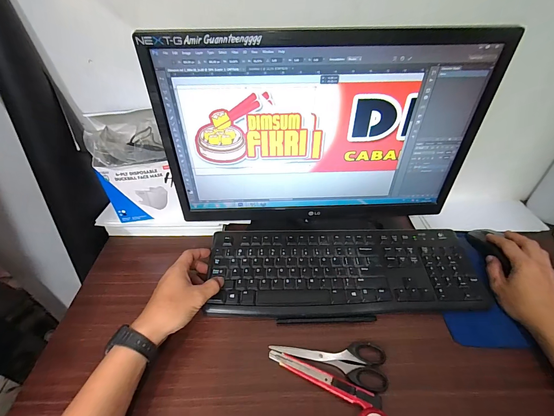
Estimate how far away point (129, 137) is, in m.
0.41
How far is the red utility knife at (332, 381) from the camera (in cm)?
34.7
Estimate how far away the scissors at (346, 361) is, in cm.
36.9
